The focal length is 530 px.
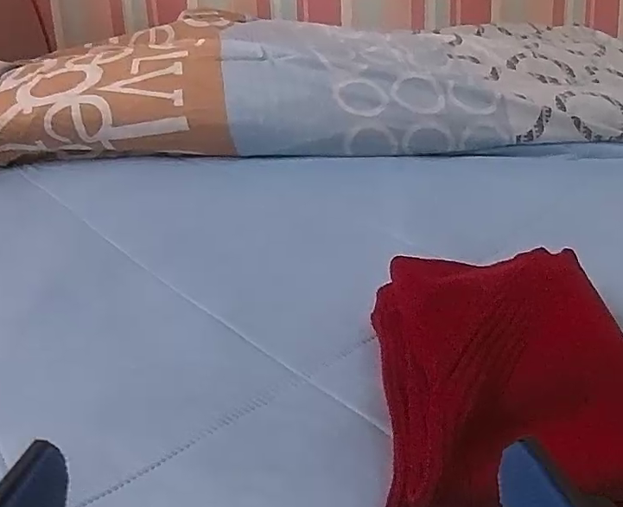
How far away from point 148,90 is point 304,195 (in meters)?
0.37

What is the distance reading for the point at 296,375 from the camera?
0.44m

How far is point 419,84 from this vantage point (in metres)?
0.89

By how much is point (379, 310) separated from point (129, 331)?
243 mm

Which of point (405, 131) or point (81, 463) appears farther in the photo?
point (405, 131)

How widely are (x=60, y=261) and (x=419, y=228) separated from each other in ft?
1.51

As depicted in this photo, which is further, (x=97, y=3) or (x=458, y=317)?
(x=97, y=3)

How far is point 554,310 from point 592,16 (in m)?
1.75

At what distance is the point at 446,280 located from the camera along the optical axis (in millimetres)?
427

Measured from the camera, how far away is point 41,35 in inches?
65.22

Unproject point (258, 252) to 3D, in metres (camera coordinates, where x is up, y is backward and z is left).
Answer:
(0.002, -0.629, 0.062)

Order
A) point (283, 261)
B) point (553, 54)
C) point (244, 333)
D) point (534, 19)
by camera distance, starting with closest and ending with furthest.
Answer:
1. point (244, 333)
2. point (283, 261)
3. point (553, 54)
4. point (534, 19)

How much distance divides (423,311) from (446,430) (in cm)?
10.8

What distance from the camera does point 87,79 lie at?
3.012 feet

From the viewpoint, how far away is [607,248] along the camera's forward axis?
613 millimetres

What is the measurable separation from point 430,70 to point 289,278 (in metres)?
0.56

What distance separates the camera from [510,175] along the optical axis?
814mm

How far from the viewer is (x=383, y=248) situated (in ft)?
2.06

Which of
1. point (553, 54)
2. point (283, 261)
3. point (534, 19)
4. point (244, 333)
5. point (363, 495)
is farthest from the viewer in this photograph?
point (534, 19)

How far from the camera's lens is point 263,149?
0.90 metres

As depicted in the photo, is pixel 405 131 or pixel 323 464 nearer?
pixel 323 464

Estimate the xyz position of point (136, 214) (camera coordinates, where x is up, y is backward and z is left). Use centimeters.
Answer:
(5.9, -74.0, 25.2)

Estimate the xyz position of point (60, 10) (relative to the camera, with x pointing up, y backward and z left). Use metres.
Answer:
(0.906, -1.655, 0.903)
